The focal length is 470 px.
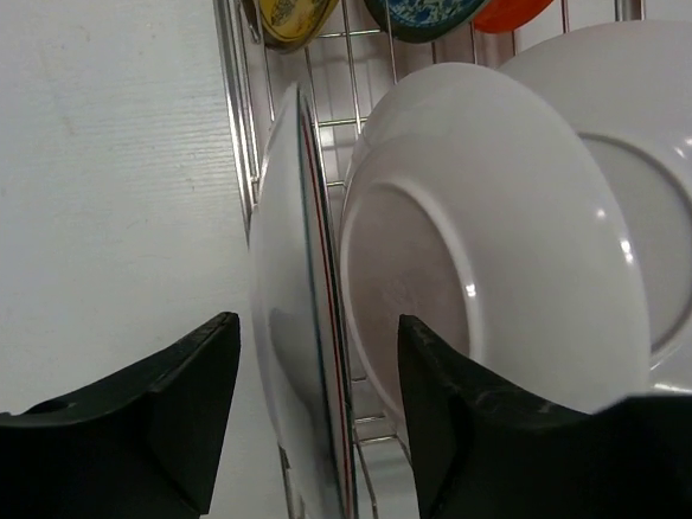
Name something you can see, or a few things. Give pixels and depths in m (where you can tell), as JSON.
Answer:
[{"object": "orange-red plate", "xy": [520, 0]}, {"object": "teal plate", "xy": [428, 5], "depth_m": 0.261}, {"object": "yellow patterned plate", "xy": [293, 5], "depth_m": 0.255}]

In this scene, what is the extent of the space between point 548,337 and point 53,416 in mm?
131

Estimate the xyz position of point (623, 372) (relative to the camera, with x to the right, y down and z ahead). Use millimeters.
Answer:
(79, 32, 133)

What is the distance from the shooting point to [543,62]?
0.708ft

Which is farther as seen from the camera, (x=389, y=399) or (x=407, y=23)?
(x=407, y=23)

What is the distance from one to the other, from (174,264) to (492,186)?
243mm

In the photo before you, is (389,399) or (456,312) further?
(389,399)

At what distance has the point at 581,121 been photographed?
7.77 inches

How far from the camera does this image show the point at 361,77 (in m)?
0.317

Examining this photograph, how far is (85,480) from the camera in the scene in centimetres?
5.8

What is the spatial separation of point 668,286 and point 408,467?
9.60 inches

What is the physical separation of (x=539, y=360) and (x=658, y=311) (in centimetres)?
7.5

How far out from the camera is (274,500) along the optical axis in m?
0.347

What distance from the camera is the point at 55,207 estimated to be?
0.315 meters

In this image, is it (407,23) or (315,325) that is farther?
(407,23)

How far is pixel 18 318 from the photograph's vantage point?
0.318 metres

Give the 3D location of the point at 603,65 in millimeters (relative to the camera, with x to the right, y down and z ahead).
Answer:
(107, -80, 197)

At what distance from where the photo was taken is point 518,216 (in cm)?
14.7
